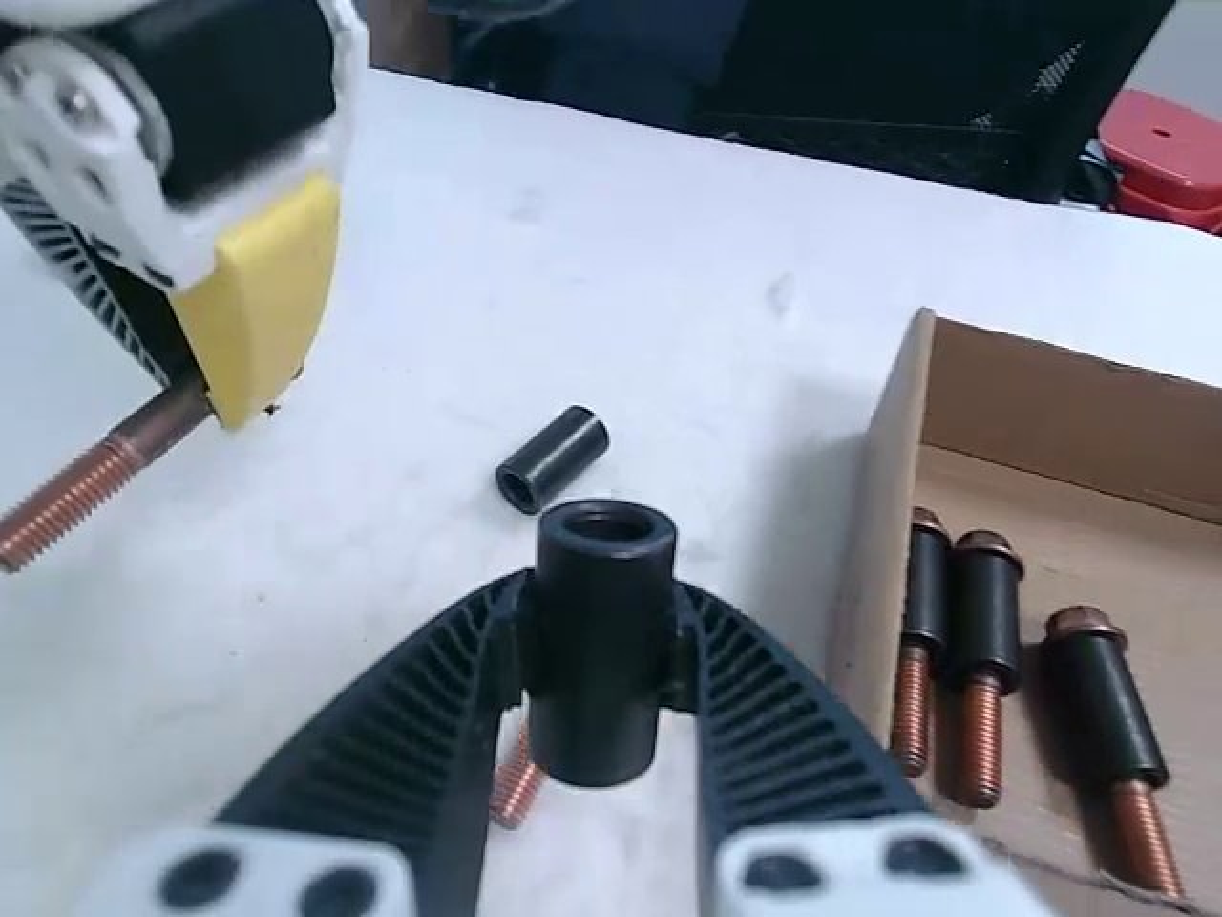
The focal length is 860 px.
The width across the black cylindrical metal sleeve at x=566, y=447 works out to 1.7 centimetres.
The camera's distance to the black cylindrical metal sleeve at x=566, y=447 comes out to 25.1 centimetres.
The cardboard box at x=1083, y=457 appears at a camera distance of 27.0 centimetres.
